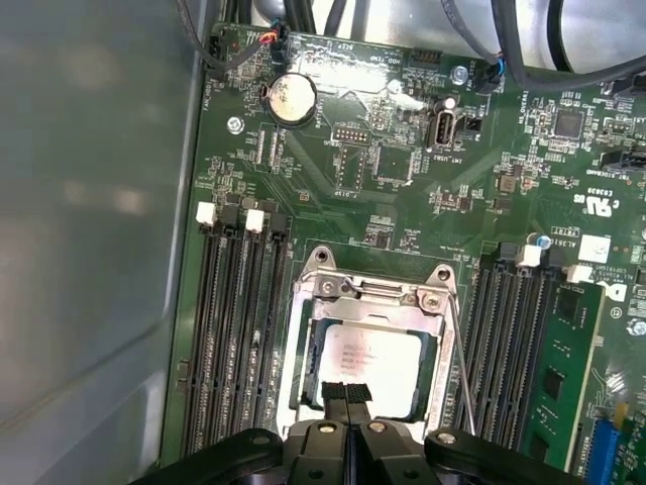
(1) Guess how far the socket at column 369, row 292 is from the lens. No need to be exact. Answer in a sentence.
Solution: Measured from the camera, the socket at column 369, row 292 is 7 inches away.
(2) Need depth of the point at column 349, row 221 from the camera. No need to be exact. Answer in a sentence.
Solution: The camera sees the point at column 349, row 221 at a depth of 7 inches.
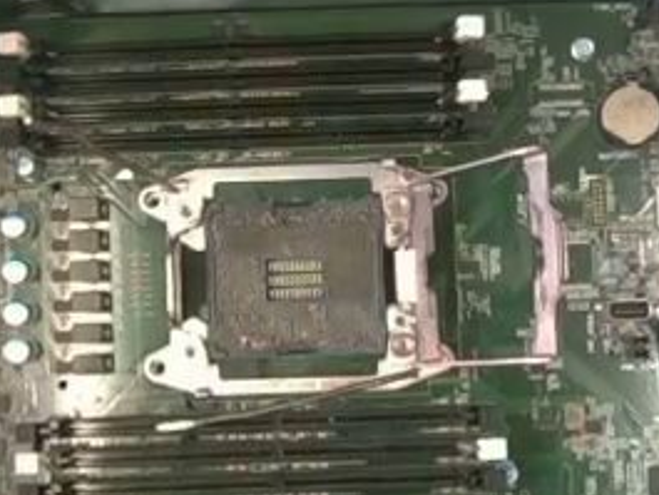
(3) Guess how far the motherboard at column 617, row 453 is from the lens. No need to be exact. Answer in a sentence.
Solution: Measured from the camera, the motherboard at column 617, row 453 is 13 inches away.
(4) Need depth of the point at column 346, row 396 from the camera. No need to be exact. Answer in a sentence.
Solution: The camera sees the point at column 346, row 396 at a depth of 13 inches.
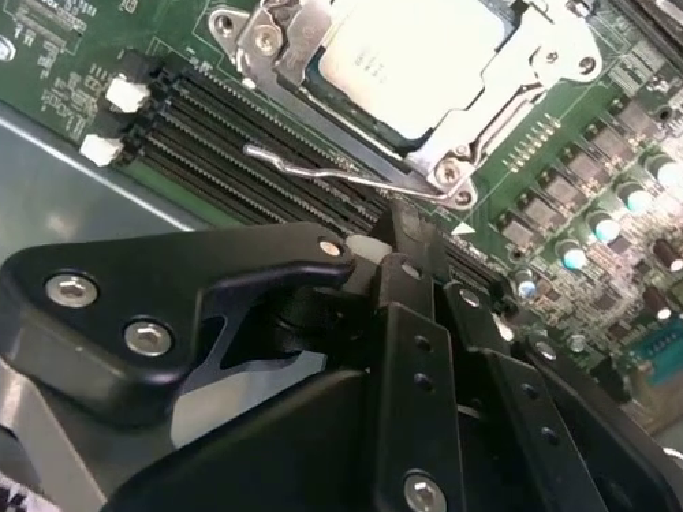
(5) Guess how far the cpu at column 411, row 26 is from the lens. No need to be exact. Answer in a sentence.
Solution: Measured from the camera, the cpu at column 411, row 26 is 6 inches away.
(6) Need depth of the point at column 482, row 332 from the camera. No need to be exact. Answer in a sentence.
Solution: The camera sees the point at column 482, row 332 at a depth of 4 inches.
